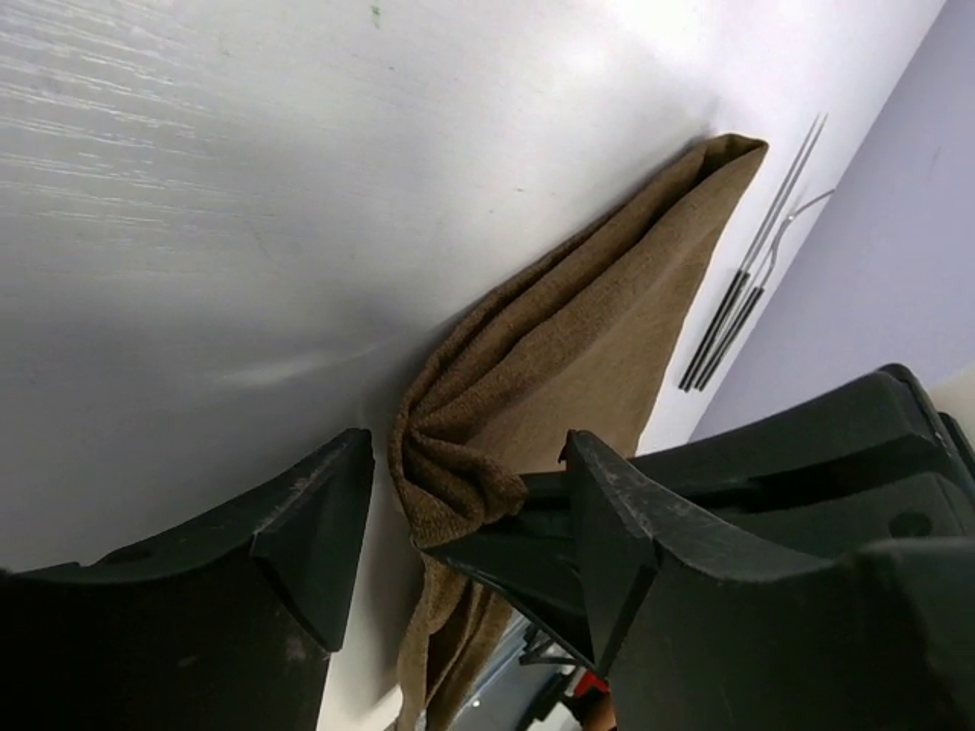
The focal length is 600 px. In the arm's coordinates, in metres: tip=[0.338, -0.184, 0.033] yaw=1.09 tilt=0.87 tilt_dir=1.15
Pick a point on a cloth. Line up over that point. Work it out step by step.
Cloth: pixel (567, 349)
Where the gripper would land: (434, 415)
Offset right in the picture ≈ 0.053 m
Offset up in the picture ≈ -0.014 m, ignoring height (the point only appears above the landing spot because of the viewpoint)
Picture right, in the arm's axes = (cos(yaw), sin(yaw)) = (cos(1.09), sin(1.09)) = (0.462, 0.887)
Picture up, in the arm's axes = (-sin(yaw), cos(yaw)) = (-0.887, 0.462)
Move = offset right × picture right + offset up × picture up = 0.053 × (0.462, 0.887) + (-0.014) × (-0.887, 0.462) = (0.037, 0.041) m
Target = tip + move = (0.338, -0.184) + (0.037, 0.041) = (0.375, -0.143) m
Distance to move = √(0.037² + 0.041²) = 0.055 m
Lined up already (within 0.02 m)? 0.055 ≥ 0.02, so no
